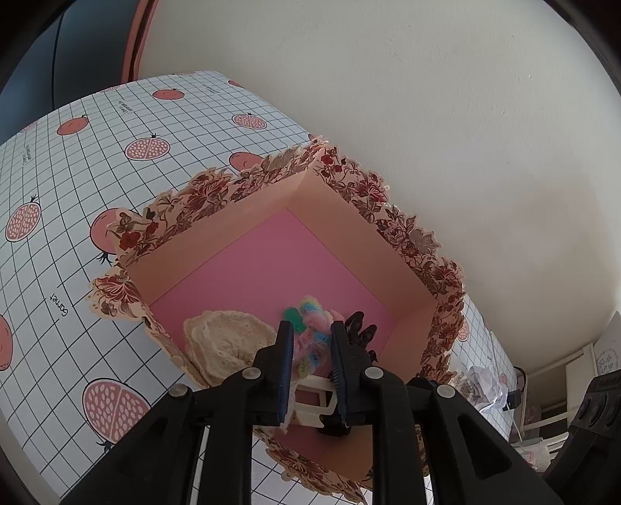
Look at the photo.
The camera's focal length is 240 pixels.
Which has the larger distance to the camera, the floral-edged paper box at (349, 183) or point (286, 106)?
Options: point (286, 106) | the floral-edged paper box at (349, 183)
point (286, 106)

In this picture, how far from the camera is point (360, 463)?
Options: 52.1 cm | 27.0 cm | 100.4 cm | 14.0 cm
14.0 cm

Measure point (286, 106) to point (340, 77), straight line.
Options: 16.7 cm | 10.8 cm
16.7 cm

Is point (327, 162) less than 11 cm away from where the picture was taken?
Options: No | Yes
No

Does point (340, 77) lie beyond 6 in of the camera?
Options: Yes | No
Yes

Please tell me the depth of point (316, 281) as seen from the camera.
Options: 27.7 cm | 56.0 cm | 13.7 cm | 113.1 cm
27.7 cm

